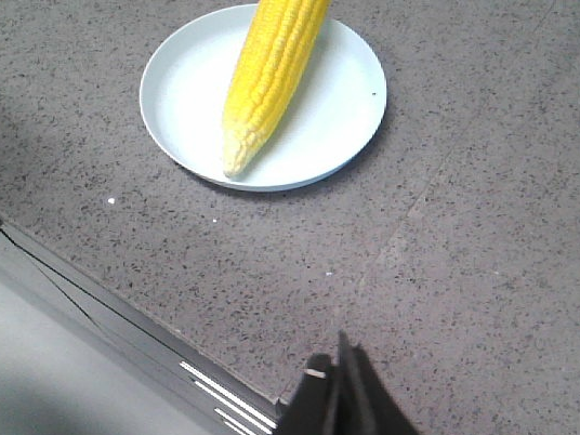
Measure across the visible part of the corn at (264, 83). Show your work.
Actual size ~ 4.4 cm
Endpoints: (234, 72), (292, 94)
Apparent size = sqrt((292 - 234)**2 + (94 - 72)**2) = 62 px
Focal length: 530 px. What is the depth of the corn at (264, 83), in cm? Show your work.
Depth = focal length * actual size / apparent size = 530 * 4.4 / 62 = 37.6 cm
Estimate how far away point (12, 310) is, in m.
1.29
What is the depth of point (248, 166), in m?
0.39
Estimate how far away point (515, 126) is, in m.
0.42
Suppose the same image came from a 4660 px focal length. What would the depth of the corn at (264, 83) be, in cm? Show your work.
Depth = focal length * actual size / apparent size = 4660 * 4.4 / 62 = 330.7 cm
